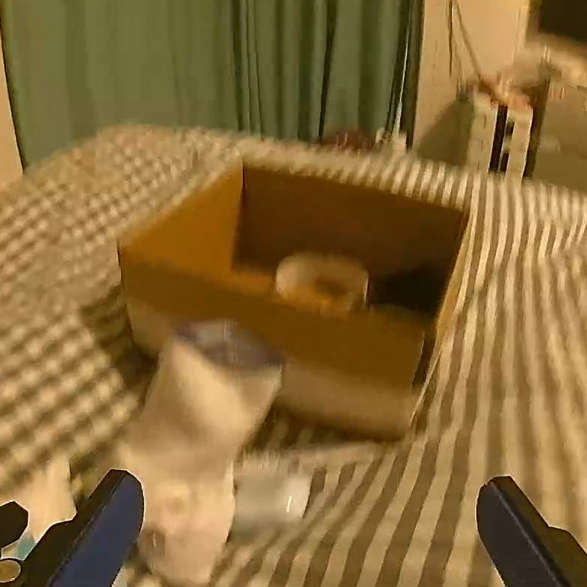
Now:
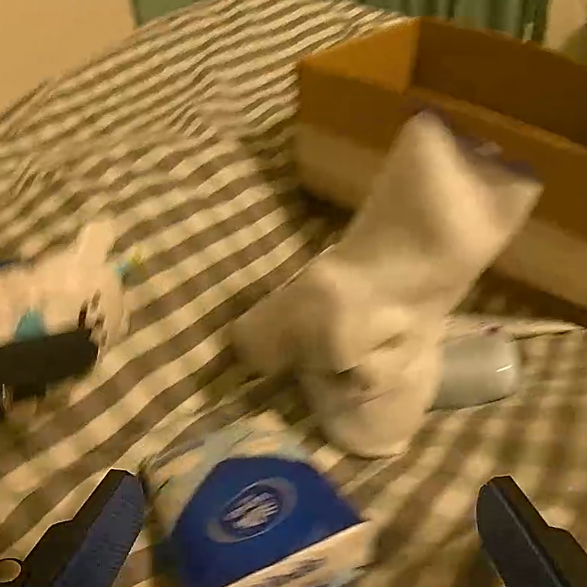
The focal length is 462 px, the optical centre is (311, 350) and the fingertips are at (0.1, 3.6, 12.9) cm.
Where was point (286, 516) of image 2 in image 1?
out of view
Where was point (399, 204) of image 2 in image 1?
[165, 409]
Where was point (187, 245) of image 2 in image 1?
[41, 422]
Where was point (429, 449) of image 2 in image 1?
[222, 576]
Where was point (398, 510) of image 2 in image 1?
out of view
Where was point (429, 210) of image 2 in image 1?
[186, 411]
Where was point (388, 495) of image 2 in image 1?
out of view
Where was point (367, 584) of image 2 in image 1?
out of view
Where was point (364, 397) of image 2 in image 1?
[164, 546]
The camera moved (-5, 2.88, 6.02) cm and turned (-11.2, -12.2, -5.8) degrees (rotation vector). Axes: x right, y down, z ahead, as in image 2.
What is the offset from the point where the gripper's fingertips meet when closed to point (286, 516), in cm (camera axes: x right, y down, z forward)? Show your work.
Same point in image 1: out of view, so can't triangulate
Estimated depth ≈ 11.7 cm
Right of the camera ≈ -0.7 cm
Down from the camera ≈ 4.4 cm
From the fingertips = (right, down, depth) − fingertips = (-0.7, 4.4, 11.7) − (0.1, 3.6, 12.9) = (-0.8, 0.8, -1.2) cm
Between the fingers? yes
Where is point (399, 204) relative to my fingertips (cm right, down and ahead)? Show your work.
Same point in image 1: (165, 409)
Lens distortion: too large to triangulate
Estimated depth ≈ 14.3 cm
Right of the camera ≈ 2.8 cm
Down from the camera ≈ -4.8 cm
From the fingertips = (right, down, depth) − fingertips = (2.8, -4.8, 14.3) − (0.1, 3.6, 12.9) = (2.7, -8.4, 1.4) cm
Between the fingers? no
